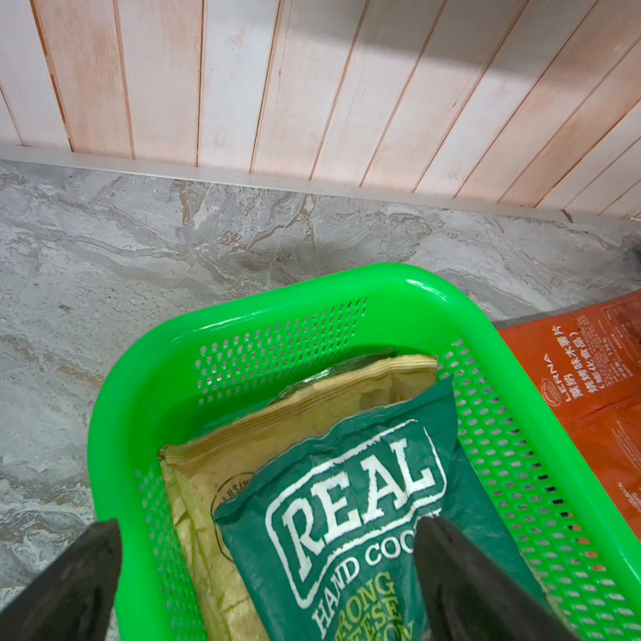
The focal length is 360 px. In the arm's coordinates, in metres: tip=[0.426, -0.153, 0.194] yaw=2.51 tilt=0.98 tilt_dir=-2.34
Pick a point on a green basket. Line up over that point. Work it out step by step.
Green basket: pixel (208, 368)
Where the gripper would land: (231, 534)
Offset right in the image ≈ -0.016 m
Offset up in the image ≈ 0.088 m
Image right, in the arm's axes = (cos(yaw), sin(yaw)) = (cos(2.51), sin(2.51)) = (-0.807, 0.590)
Image up, in the arm's axes = (-sin(yaw), cos(yaw)) = (-0.590, -0.807)
Move = offset right · image right + offset up · image up = -0.016 · (-0.807, 0.590) + 0.088 · (-0.590, -0.807) = (-0.039, -0.080) m
New position = tip + move = (0.426, -0.153) + (-0.039, -0.080) = (0.387, -0.233) m
Length of the move = √((-0.039)² + (-0.080)²) = 0.089 m
Lined up to begin with (within 0.02 m)? 0.089 ≥ 0.02, so no
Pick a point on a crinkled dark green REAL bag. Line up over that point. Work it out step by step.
Crinkled dark green REAL bag: pixel (318, 526)
Where the gripper would land: (231, 534)
Offset right in the image ≈ 0.052 m
Offset up in the image ≈ 0.005 m
Image right, in the arm's axes = (cos(yaw), sin(yaw)) = (cos(2.51), sin(2.51)) = (-0.807, 0.590)
Image up, in the arm's axes = (-sin(yaw), cos(yaw)) = (-0.590, -0.807)
Move = offset right · image right + offset up · image up = 0.052 · (-0.807, 0.590) + 0.005 · (-0.590, -0.807) = (-0.045, 0.027) m
New position = tip + move = (0.426, -0.153) + (-0.045, 0.027) = (0.381, -0.126) m
Length of the move = √((-0.045)² + 0.027²) = 0.052 m
Lined up to begin with (within 0.02 m)? 0.052 ≥ 0.02, so no
